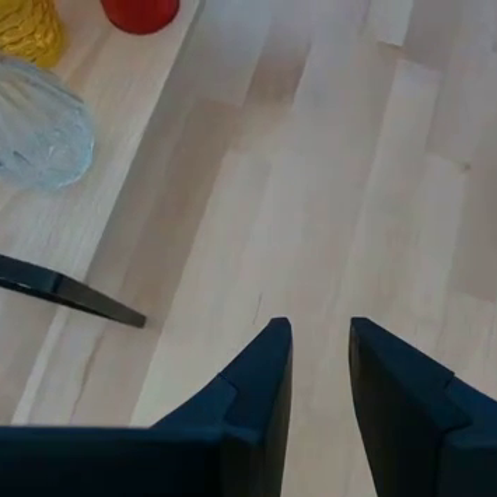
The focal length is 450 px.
alignment offset from the gripper axis to the ribbed yellow vase located at (24, 20): 15.5cm to the left, 9.5cm up
the red vase located at (129, 20) left or right of hand: left
tool tip to the ribbed yellow vase located at (24, 20) along axis: 19.1cm
fingers to the red vase located at (129, 20) forward along the tool axis: 22.5cm
Wrist camera up/down from the tool axis toward the red vase located at (129, 20): up
